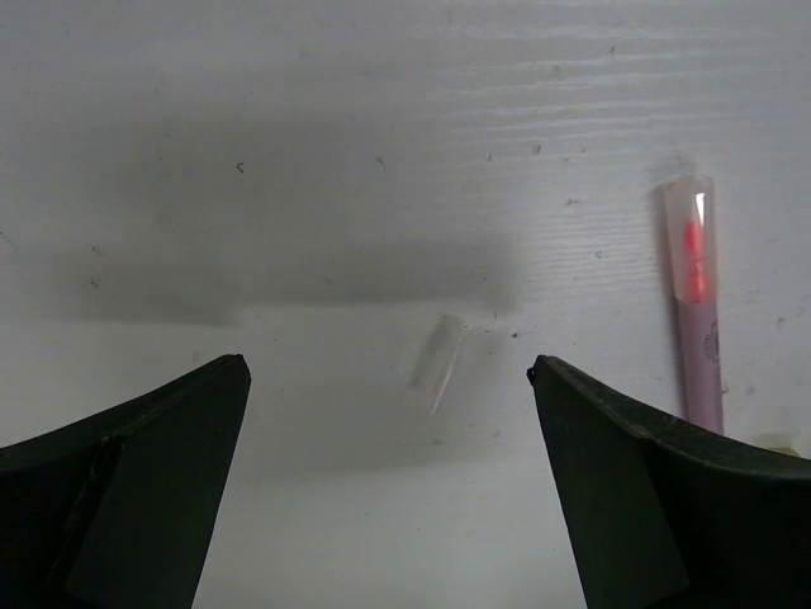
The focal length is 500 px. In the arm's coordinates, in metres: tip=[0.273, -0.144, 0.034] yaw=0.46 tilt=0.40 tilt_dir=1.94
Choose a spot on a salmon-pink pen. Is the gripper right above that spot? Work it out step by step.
Salmon-pink pen: at (691, 193)
Spot straight below the gripper: (389, 330)
Offset right in the image ≈ 0.088 m
Offset up in the image ≈ 0.047 m
Image right, in the arm's axes = (cos(yaw), sin(yaw)) = (cos(0.46), sin(0.46)) = (0.896, 0.444)
Image up, in the arm's axes = (-sin(yaw), cos(yaw)) = (-0.444, 0.896)
Move = offset right · image right + offset up · image up = 0.088 · (0.896, 0.444) + 0.047 · (-0.444, 0.896) = (0.058, 0.081) m
Goal = tip + move = (0.273, -0.144) + (0.058, 0.081) = (0.331, -0.063) m
Length of the move = √(0.058² + 0.081²) = 0.100 m
Lined up (within 0.02 m)? 0.100 ≥ 0.02, so no
